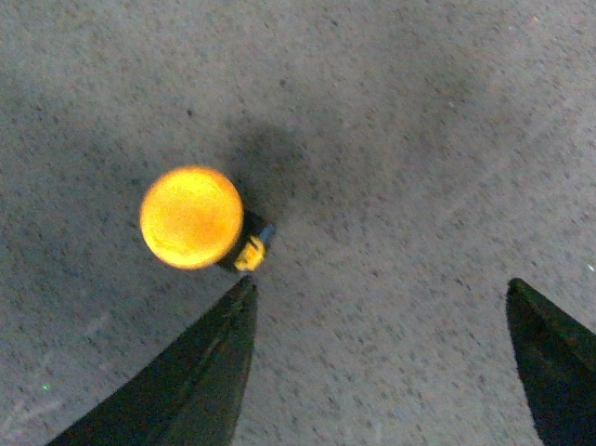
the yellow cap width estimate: 1.4 inches
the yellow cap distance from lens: 6.1 inches
